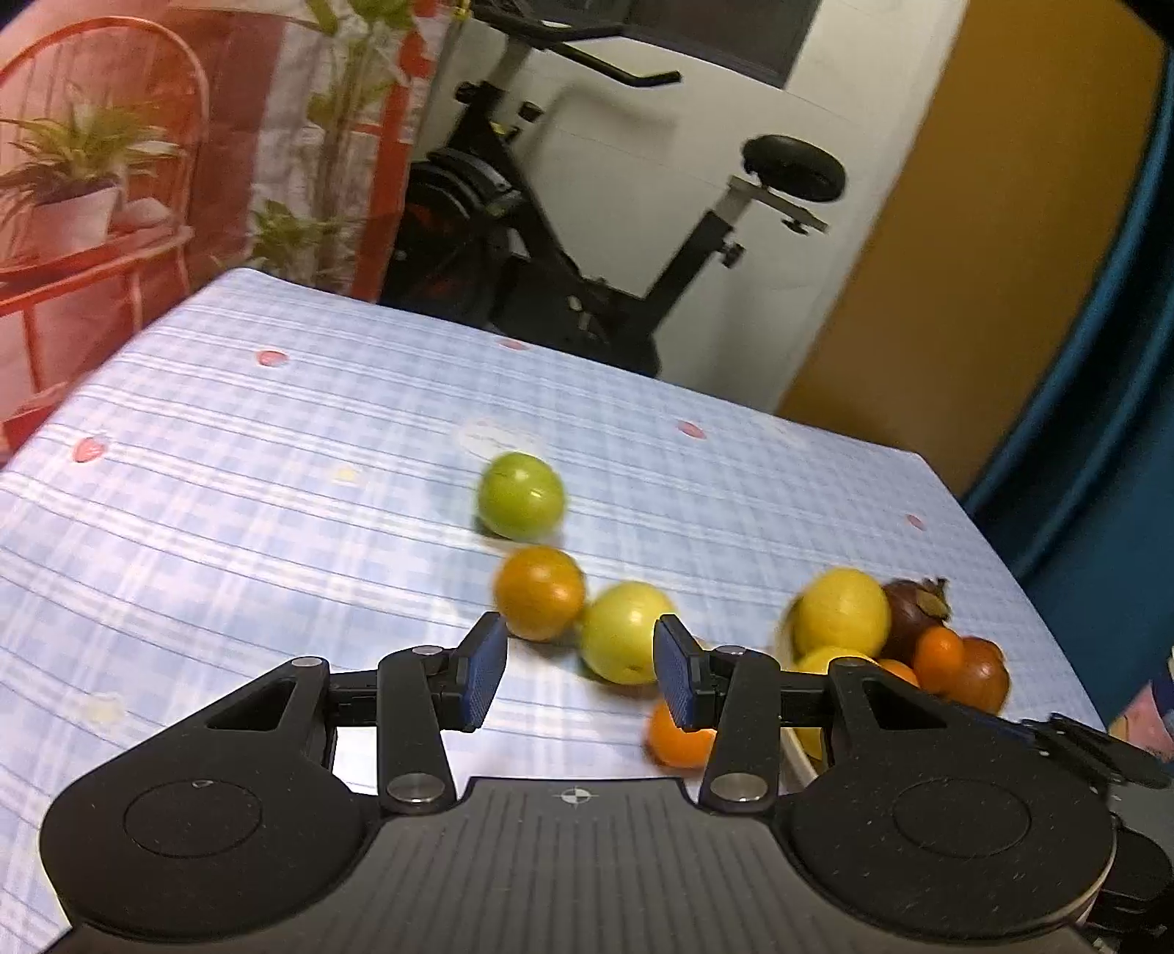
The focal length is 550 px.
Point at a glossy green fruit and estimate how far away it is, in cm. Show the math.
Location: (522, 496)
Edges: (478, 484), (565, 512)
Apparent size = √((565 − 478)² + (512 − 484)²) = 91 px
Physical size ≈ 4.8 cm
Depth = focal length × physical size / apparent size = 550 × 4.8 / 91 = 29.0 cm
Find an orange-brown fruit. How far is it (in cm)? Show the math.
Location: (540, 591)
Edges: (540, 545), (540, 643)
Apparent size = 643 − 545 = 98 px
Physical size ≈ 4.4 cm
Depth = focal length × physical size / apparent size = 550 × 4.4 / 98 = 24.7 cm
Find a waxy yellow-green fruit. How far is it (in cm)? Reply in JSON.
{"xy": [626, 641], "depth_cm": 22.6}
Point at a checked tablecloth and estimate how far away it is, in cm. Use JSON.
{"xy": [257, 478], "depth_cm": 26.5}
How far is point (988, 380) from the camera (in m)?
0.569
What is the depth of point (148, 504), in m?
0.222
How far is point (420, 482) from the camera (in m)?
0.310
